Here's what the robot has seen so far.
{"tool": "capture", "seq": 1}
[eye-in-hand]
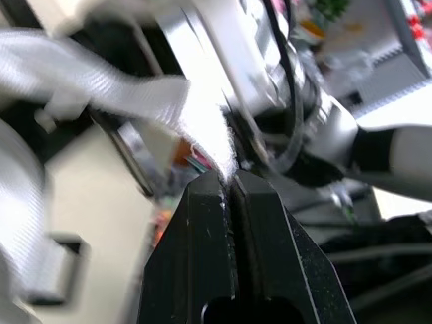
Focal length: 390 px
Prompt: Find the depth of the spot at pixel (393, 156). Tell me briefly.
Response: About 345 mm from the camera.

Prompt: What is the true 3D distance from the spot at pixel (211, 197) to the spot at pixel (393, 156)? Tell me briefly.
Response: The distance is about 310 mm.

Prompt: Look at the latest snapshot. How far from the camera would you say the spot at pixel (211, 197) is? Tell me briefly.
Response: Approximately 76 mm.

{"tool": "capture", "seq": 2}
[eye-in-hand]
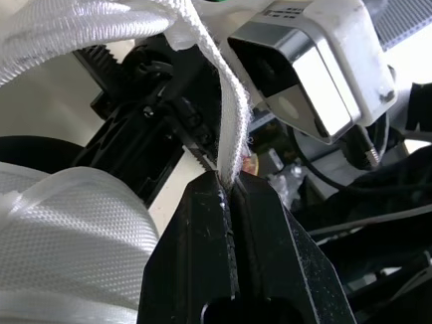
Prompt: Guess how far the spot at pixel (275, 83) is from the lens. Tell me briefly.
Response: Roughly 130 mm from the viewpoint.

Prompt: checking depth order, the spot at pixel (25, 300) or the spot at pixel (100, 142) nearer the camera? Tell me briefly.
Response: That's the spot at pixel (25, 300).

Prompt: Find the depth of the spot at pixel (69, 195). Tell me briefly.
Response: Approximately 107 mm.

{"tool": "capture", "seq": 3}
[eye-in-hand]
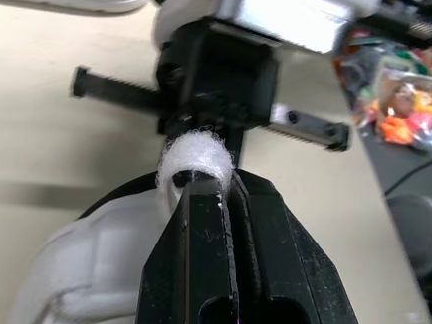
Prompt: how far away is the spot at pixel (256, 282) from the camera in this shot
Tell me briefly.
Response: Looks like 64 mm.

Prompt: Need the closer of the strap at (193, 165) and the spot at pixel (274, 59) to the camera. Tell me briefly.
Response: The strap at (193, 165), by the look of it.

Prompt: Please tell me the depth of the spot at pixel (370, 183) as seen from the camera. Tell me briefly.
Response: I'd say 237 mm.

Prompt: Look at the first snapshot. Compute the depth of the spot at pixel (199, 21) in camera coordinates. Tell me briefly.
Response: I'd estimate 127 mm.

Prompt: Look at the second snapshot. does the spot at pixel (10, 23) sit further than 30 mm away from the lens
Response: Yes.

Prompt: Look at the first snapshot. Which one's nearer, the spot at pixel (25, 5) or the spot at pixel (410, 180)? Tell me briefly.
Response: The closer one is the spot at pixel (25, 5).

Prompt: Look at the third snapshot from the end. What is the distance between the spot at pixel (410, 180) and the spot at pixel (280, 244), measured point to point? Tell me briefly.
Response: They're about 315 mm apart.

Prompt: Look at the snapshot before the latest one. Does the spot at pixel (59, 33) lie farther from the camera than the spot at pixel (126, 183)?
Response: No.

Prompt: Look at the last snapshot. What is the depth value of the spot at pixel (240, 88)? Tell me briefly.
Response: The camera is 142 mm from the spot at pixel (240, 88).

